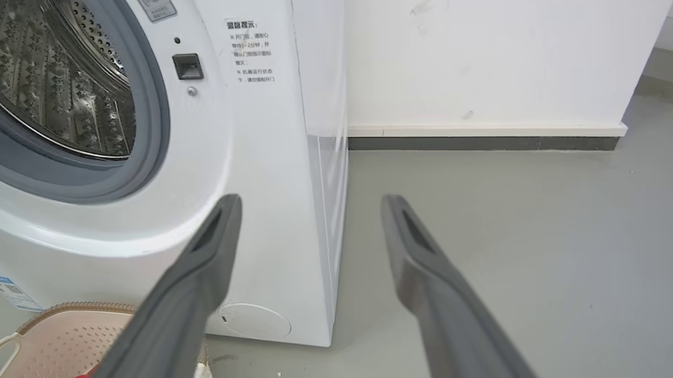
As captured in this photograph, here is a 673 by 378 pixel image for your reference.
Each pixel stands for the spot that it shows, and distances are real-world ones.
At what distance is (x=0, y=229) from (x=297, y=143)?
18.25 inches

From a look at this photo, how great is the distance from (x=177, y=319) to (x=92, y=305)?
0.56 m

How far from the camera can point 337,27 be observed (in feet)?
1.84

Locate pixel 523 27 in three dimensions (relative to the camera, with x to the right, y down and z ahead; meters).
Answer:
(0.403, -0.350, 0.788)

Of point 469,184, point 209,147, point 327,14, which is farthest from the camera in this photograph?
point 469,184

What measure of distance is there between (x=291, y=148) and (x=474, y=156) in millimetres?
779

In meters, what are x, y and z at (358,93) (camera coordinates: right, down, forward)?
(0.054, -0.248, 0.922)

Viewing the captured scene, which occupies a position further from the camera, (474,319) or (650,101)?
(650,101)

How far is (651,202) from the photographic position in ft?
2.65

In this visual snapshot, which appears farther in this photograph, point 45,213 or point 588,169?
point 588,169

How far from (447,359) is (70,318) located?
623 mm

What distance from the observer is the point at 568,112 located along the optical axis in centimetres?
90.2

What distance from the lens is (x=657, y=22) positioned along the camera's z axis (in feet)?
2.50

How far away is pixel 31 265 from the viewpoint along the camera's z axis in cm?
49.9

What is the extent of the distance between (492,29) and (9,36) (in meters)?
0.93

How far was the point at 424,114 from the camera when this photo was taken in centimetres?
94.2

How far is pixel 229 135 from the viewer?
313 mm

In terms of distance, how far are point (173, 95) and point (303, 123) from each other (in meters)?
0.12

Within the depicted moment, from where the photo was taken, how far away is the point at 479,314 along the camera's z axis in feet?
0.25

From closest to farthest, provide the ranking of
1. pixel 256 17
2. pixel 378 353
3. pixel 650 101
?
pixel 256 17 → pixel 378 353 → pixel 650 101

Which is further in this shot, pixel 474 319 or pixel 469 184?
pixel 469 184

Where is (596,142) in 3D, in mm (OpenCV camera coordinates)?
(664, -120, 948)

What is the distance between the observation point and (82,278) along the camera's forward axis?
0.51m
